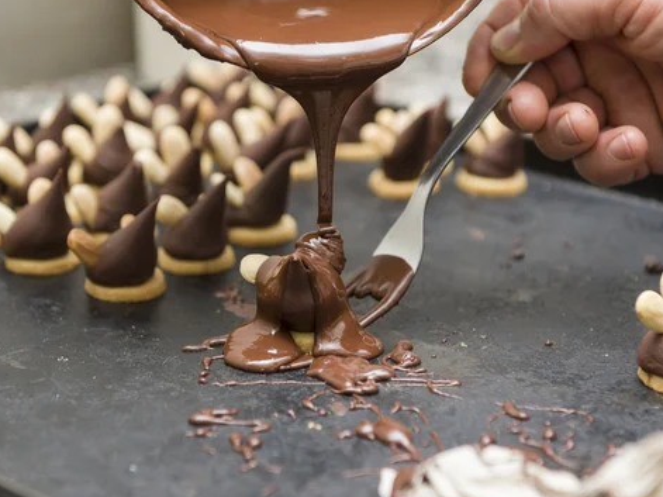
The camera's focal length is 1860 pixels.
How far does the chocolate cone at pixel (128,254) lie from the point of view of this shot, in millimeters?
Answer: 717 millimeters
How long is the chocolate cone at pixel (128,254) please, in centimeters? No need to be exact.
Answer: 4 centimeters
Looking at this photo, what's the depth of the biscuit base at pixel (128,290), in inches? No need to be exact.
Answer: 29 inches
